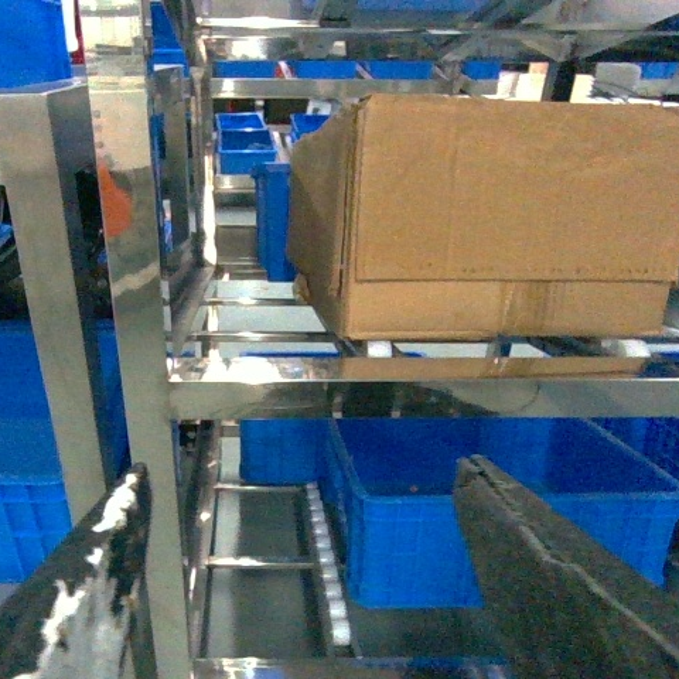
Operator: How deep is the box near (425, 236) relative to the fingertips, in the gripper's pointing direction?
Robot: Roughly 38 centimetres.
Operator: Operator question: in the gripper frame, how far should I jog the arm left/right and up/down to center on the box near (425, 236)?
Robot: 13 centimetres to the right / 9 centimetres down.
